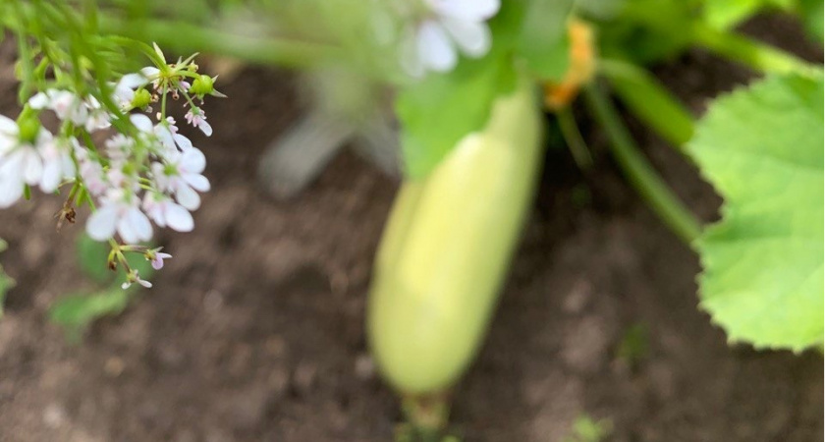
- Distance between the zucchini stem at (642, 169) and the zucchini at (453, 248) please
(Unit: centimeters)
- 13.1 cm
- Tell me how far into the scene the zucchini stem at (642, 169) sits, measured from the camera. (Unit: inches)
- 28.2 in
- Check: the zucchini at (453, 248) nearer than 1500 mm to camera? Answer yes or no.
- yes
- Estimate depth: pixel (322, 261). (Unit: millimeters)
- 705 mm
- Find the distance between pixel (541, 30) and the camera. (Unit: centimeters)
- 59.7 cm
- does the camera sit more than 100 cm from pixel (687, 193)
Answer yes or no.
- no
